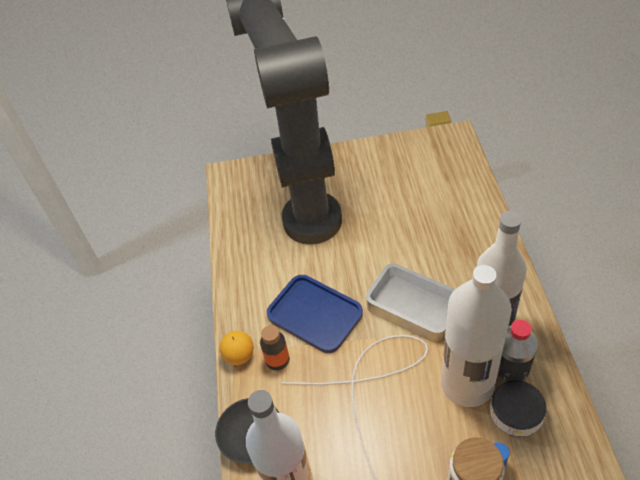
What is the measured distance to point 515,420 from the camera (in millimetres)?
1068

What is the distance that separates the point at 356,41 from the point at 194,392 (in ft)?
6.368

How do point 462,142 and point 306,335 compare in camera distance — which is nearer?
point 306,335

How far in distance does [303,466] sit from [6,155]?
2595mm

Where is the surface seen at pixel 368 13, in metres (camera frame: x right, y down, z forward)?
(0.248, -1.156, 3.487)

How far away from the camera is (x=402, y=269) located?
4.176 feet

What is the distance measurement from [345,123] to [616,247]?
121.3 cm

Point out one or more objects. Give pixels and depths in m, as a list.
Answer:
- tray (410, 301): 1.264 m
- bottle (517, 352): 1.066 m

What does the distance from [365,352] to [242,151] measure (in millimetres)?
1854

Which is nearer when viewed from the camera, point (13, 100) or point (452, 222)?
point (452, 222)

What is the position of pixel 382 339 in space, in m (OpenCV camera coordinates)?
(0.111, 0.177, 1.218)

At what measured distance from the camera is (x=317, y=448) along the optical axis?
1.105 m

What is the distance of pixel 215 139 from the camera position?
9.797 ft

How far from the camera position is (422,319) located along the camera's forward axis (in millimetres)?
1237

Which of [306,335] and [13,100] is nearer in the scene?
[306,335]

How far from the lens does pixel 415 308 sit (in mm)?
1253

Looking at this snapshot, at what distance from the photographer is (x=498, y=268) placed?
1036 mm

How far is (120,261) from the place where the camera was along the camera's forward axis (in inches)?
102.23
